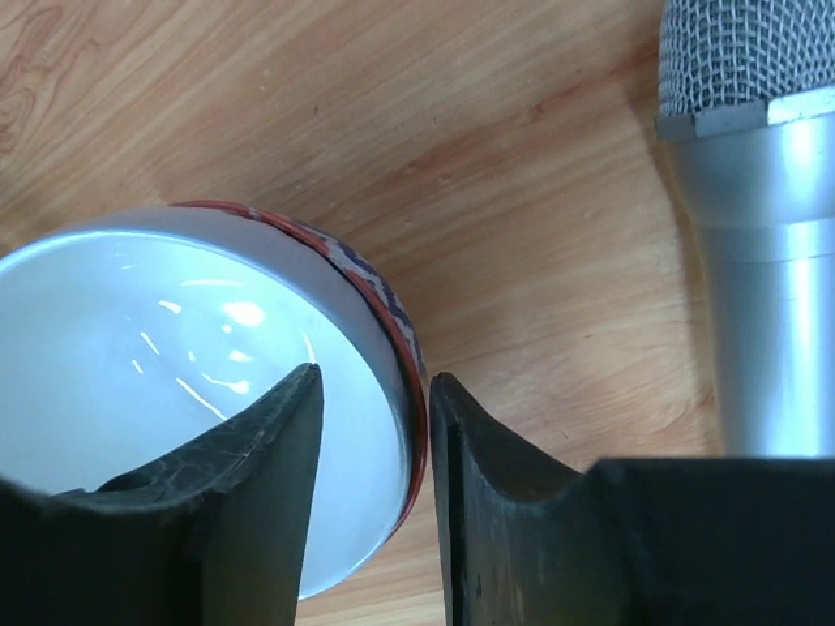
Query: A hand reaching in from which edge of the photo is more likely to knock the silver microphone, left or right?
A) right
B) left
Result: A) right
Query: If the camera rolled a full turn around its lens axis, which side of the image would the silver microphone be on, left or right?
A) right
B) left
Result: A) right
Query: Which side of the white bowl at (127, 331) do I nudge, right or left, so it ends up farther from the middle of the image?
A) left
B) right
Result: B) right
